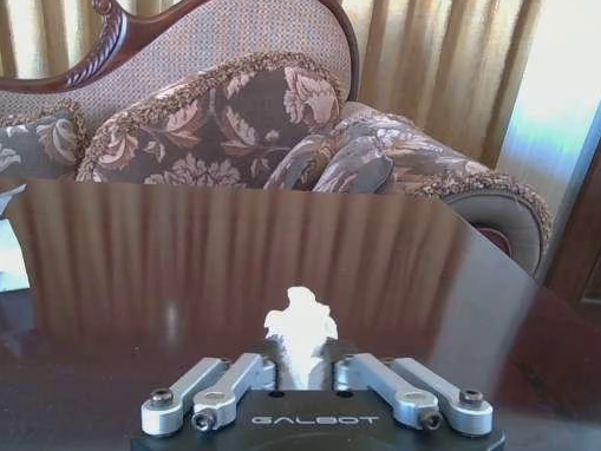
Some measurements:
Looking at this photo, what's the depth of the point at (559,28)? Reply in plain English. In camera coordinates, the point at (559,28) has a depth of 5.6 feet.
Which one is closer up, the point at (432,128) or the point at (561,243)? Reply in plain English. Looking at the point at (432,128) and the point at (561,243), the camera sits closer to the point at (561,243).
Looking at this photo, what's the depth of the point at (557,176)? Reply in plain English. From where the picture was taken, the point at (557,176) is about 5.4 feet away.
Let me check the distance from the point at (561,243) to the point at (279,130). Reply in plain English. From the point at (561,243) to the point at (279,130) it is 3.4 feet.
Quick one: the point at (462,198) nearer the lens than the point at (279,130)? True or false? True.
